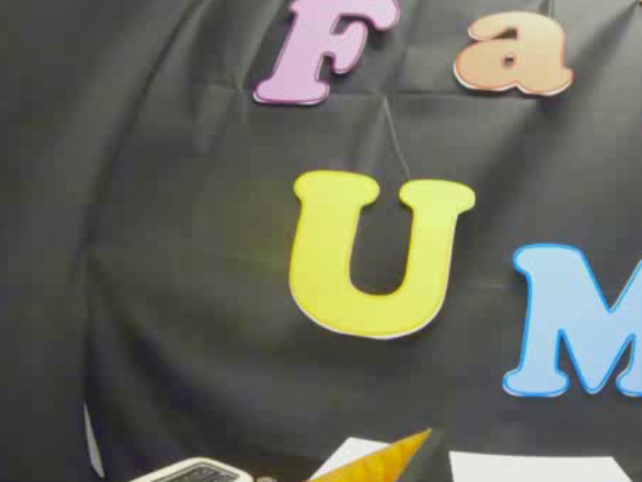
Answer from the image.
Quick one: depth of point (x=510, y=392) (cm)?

72.9 cm.

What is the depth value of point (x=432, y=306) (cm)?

79.6 cm.

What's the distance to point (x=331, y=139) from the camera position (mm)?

938 mm.

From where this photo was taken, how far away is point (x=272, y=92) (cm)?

100.9 cm.

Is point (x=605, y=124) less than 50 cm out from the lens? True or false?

False.

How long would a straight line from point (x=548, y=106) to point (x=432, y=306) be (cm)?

51.6 cm.

